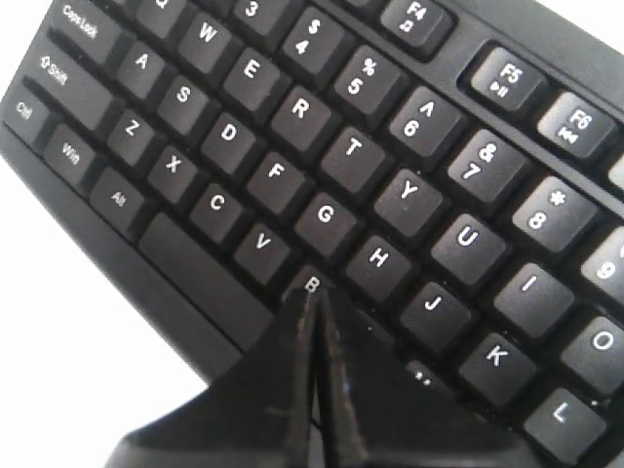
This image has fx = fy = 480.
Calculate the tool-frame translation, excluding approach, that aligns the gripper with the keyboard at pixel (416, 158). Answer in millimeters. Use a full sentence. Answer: The sideways and vertical offset from the gripper's axis to the keyboard at pixel (416, 158) is 27 mm right and 43 mm up.
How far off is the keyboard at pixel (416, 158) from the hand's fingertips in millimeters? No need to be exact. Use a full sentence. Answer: Measured at the fingertips, my distance to the keyboard at pixel (416, 158) is 56 mm.
